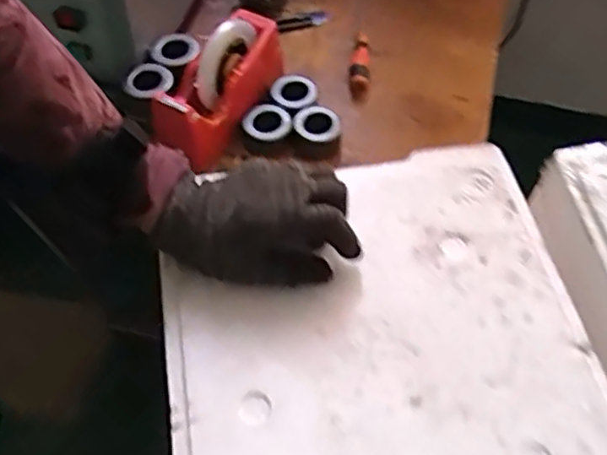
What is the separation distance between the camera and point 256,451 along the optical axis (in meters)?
0.407

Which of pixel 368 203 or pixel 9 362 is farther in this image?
pixel 9 362

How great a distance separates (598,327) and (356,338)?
7.38 inches

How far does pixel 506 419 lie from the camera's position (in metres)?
0.420

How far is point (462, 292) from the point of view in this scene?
476 mm

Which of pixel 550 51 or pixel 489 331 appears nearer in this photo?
pixel 489 331

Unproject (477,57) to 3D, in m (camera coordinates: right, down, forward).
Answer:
(0.242, -0.236, 0.927)

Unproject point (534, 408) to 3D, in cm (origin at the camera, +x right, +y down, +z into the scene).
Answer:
(14.7, 11.5, 42.4)

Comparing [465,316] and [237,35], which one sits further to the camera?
[237,35]

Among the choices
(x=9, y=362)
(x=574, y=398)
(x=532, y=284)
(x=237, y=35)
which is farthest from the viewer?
(x=9, y=362)

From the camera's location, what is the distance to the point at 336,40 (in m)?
0.962

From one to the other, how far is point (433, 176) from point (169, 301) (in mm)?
226

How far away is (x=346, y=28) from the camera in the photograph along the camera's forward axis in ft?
3.225

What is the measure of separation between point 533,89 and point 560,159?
3.880 feet

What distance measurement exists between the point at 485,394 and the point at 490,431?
0.92 inches

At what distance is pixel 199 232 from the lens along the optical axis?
0.449 meters

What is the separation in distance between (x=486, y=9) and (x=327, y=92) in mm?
278

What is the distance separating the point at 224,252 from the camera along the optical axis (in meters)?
0.449

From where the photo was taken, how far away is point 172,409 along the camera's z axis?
0.425 m

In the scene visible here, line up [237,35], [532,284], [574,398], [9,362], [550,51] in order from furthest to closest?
[550,51] > [9,362] > [237,35] > [532,284] > [574,398]

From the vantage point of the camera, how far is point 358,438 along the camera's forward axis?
1.357 ft

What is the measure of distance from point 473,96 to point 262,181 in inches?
20.71

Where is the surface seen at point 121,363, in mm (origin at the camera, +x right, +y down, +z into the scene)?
(-361, 271, 1357)
